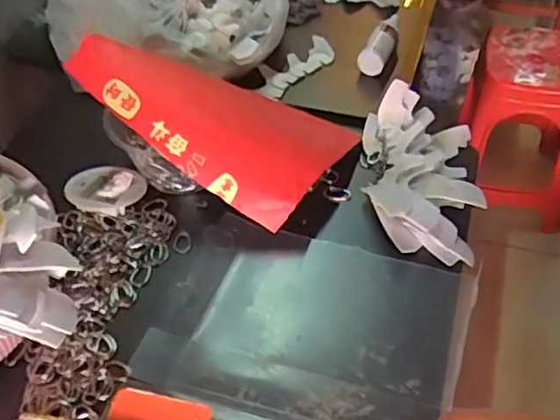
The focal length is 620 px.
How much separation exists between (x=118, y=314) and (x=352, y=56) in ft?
1.715

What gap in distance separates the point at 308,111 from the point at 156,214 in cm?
24.5

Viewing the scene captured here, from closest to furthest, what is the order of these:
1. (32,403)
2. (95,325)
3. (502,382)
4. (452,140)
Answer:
(32,403) → (95,325) → (452,140) → (502,382)

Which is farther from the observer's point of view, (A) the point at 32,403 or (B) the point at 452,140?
(B) the point at 452,140

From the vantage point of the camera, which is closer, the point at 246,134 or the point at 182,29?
the point at 246,134

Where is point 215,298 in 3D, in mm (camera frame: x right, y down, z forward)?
(-68, 97, 678)

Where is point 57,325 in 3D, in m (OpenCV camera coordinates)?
(-0.180, 0.096, 0.535)

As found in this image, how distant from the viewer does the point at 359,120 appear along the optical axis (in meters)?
0.862

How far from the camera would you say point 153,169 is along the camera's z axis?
75.3cm

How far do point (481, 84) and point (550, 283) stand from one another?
0.626m

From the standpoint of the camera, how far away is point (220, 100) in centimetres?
75.1

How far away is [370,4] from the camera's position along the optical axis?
106.2cm

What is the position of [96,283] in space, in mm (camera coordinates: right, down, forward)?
(-191, 79, 686)

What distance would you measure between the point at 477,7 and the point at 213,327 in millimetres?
1907

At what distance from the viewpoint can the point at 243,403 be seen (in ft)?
1.932

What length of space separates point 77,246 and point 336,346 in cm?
31.8

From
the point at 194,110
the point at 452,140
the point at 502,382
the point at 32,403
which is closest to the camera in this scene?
the point at 32,403

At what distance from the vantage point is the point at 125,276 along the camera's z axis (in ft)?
2.296

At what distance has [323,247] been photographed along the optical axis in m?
0.710

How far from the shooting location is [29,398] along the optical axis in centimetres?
59.7

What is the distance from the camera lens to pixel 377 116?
81.7cm

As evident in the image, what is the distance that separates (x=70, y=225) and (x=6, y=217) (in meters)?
0.205
